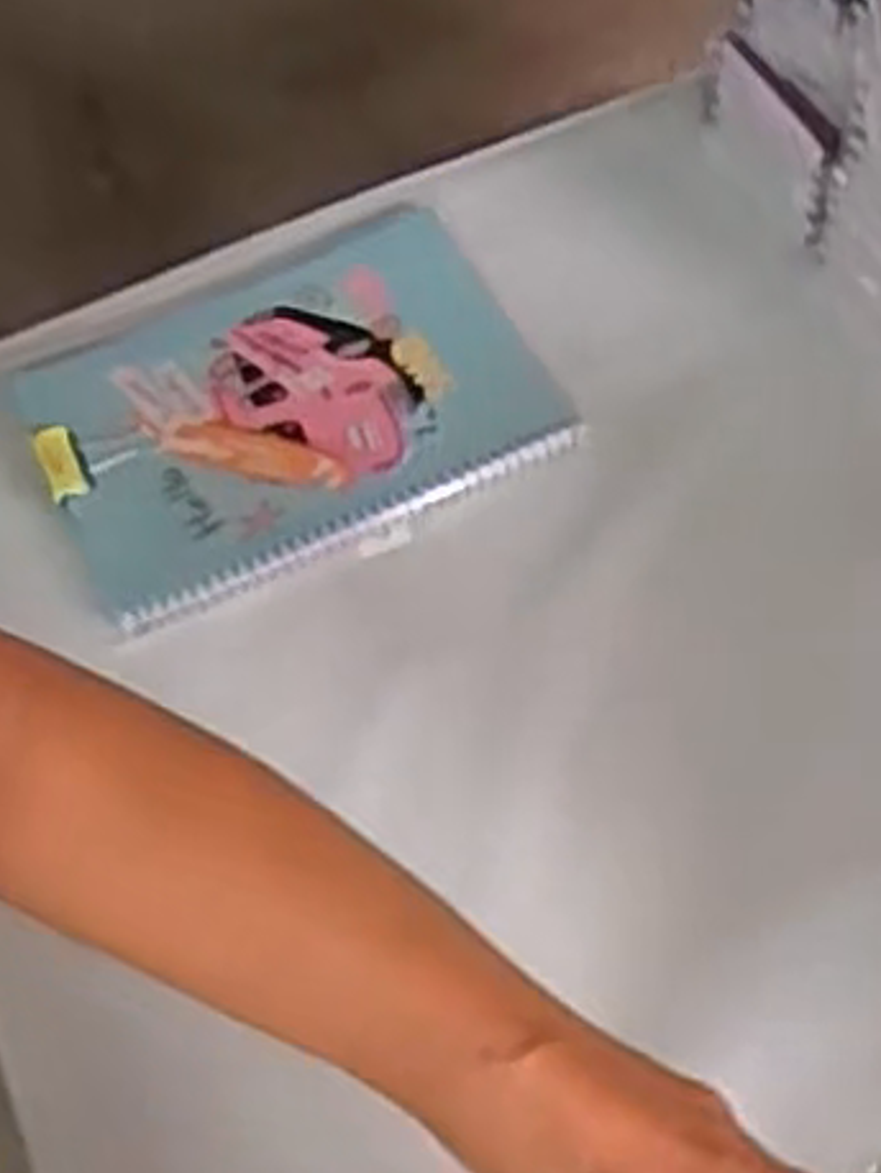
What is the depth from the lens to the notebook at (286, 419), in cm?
73.8
